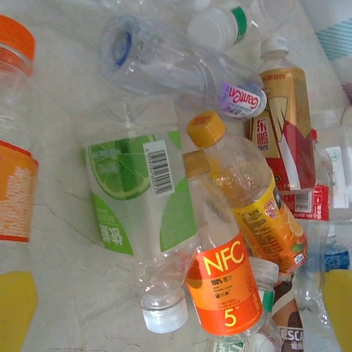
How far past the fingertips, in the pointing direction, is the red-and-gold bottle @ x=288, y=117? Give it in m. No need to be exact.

0.24 m.

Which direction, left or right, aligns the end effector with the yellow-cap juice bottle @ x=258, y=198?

Right.

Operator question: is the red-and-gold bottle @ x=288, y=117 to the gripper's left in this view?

No.

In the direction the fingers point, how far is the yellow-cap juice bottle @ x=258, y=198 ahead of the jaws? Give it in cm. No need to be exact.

16 cm.

